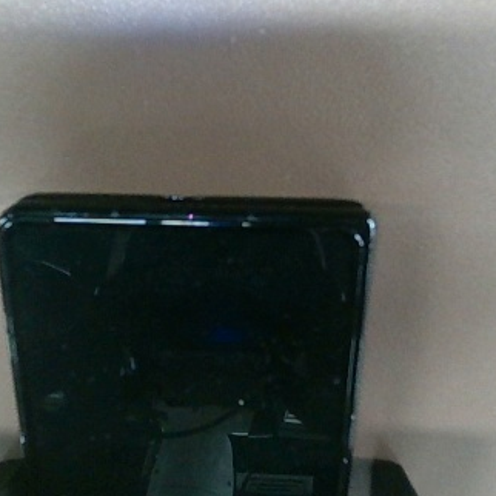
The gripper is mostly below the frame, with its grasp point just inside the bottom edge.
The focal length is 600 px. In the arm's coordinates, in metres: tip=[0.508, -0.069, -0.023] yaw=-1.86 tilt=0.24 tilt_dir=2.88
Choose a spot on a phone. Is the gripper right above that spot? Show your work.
Phone: pixel (185, 328)
Spot straight below the gripper: (206, 478)
Offset right in the image ≈ 0.000 m
Offset up in the image ≈ 0.060 m
Image right, in the arm's axes = (cos(yaw), sin(yaw)) = (cos(-1.86), sin(-1.86)) = (-0.285, -0.958)
Image up, in the arm's axes = (-sin(yaw), cos(yaw)) = (0.958, -0.285)
Move = offset right * image right + offset up * image up = 0.000 * (-0.285, -0.958) + 0.060 * (0.958, -0.285) = (0.057, -0.017) m
Target = tip + move = (0.508, -0.069) + (0.057, -0.017) = (0.565, -0.086) m
Length of the move = sqrt(0.057^2 + (-0.017)^2) = 0.059 m
Lined up (within 0.02 m)? 0.059 >= 0.02, so no
